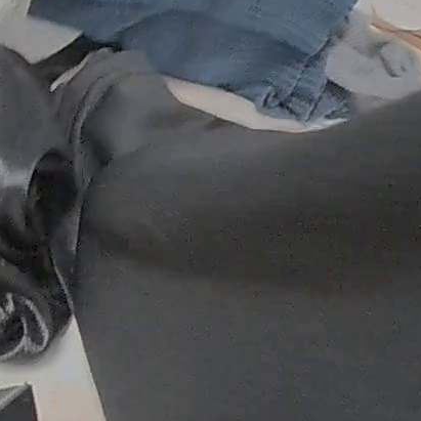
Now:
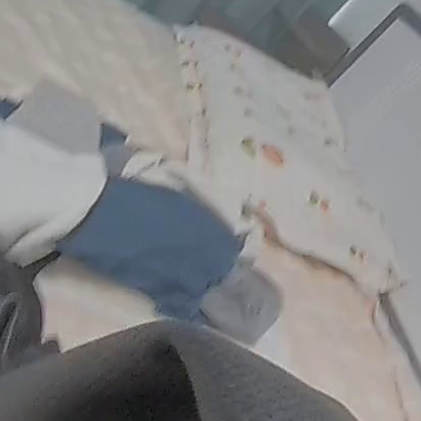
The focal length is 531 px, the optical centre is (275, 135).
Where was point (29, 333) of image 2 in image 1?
[25, 119]
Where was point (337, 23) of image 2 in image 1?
out of view
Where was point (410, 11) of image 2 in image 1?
out of view
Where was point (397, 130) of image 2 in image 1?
out of view
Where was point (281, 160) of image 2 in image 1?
out of view
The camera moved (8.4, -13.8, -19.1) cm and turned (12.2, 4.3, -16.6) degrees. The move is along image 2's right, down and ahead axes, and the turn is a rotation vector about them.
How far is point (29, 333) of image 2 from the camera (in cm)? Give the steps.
Match in image 1: (25, 119)
Lens distortion: too large to triangulate
Estimated depth ≈ 34.6 cm
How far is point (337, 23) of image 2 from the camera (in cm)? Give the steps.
Match in image 1: out of view, so can't triangulate
Estimated depth ≈ 170.6 cm
